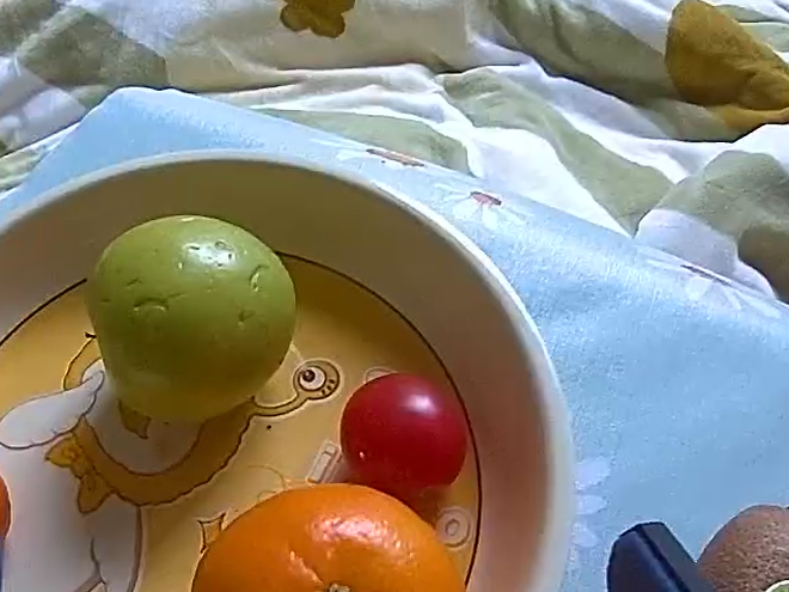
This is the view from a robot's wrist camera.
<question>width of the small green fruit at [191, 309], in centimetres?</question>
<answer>5.1</answer>
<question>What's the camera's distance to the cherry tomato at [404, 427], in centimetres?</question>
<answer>17.3</answer>
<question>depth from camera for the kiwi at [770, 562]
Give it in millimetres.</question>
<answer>140</answer>
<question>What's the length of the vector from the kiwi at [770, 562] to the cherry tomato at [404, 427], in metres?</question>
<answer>0.097</answer>
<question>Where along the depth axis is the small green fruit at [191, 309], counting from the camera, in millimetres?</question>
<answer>172</answer>
